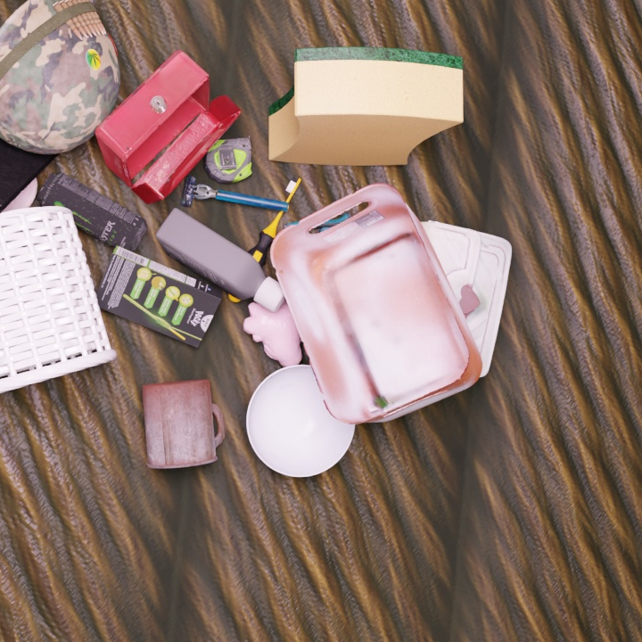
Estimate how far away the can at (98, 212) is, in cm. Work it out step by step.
Endpoints: (42, 184), (141, 240)
Real span ~ 14.6 cm
Span in the image = sqrt((141 - 42)**2 + (240 - 184)**2) = 114 px
Focal length ~ 820 px
Distance from the camera = focal length * real span / span in the image = 820 * 14.6 / 114 = 105.0 cm
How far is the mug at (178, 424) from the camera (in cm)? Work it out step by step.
Endpoints: (182, 381), (182, 468)
Real span ~ 11.3 cm
Span in the image = 468 - 381 = 87 px
Distance from the camera = focal length * real span / span in the image = 820 * 11.3 / 87 = 106.5 cm
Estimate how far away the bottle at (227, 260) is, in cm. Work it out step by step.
Endpoints: (161, 224), (283, 302)
Real span ~ 18.5 cm
Span in the image = sqrt((283 - 161)**2 + (302 - 224)**2) = 145 px
Distance from the camera = focal length * real span / span in the image = 820 * 18.5 / 145 = 104.6 cm
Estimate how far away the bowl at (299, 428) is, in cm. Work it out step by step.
Endpoints: (262, 381), (329, 469)
Real span ~ 14.7 cm
Span in the image = sqrt((329 - 262)**2 + (469 - 381)**2) = 111 px
Distance from the camera = focal length * real span / span in the image = 820 * 14.7 / 111 = 108.6 cm
